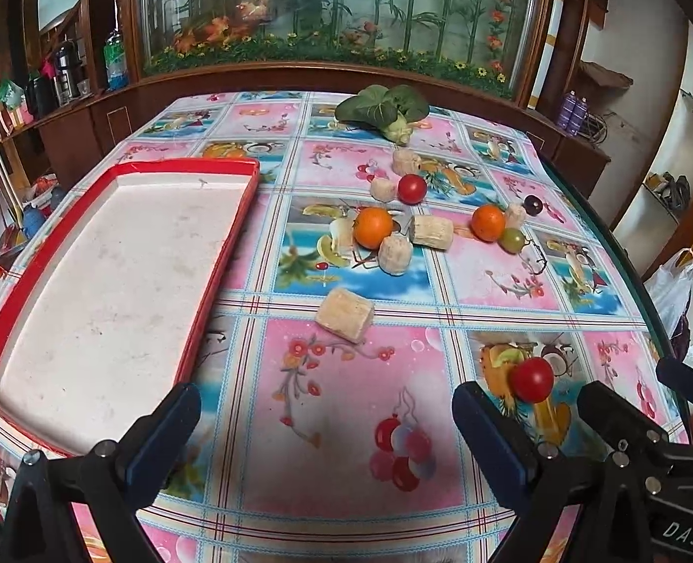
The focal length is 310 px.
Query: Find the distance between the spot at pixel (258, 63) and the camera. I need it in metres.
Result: 0.96 metres
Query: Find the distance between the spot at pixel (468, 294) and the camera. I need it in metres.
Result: 0.24 metres
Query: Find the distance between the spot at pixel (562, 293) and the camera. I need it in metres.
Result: 0.26 metres
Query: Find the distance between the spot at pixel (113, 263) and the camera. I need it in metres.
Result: 0.21 metres
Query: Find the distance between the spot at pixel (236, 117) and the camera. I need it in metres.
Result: 0.44 metres
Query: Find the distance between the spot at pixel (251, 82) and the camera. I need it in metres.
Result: 1.02 metres
